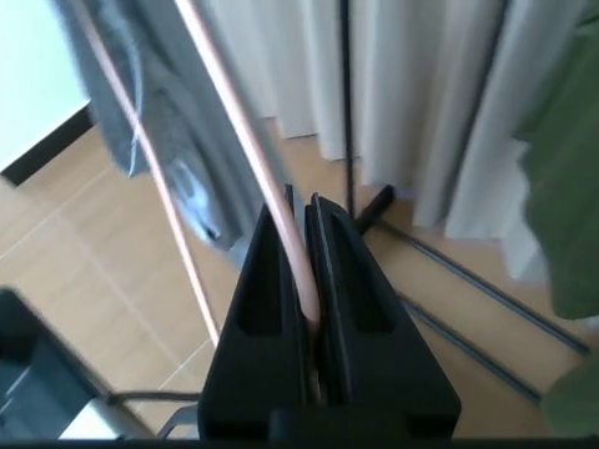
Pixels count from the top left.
distance camera the spot at pixel (472, 424)
0.95m
depth of the spot at pixel (240, 55)
1.21m
Taking depth into account, what's the distance between the spot at pixel (240, 55) and the spot at pixel (145, 280)?
0.75m
How much farther from the viewer is the spot at pixel (301, 104) than the spot at pixel (8, 367)?
0.81m
Estimate the camera's range to the spot at pixel (321, 177).
1.33m
How far from the camera would you say the spot at pixel (145, 280) is?
1.26m
What's the z-distance of the spot at pixel (101, 275) from the camera?
1.30m
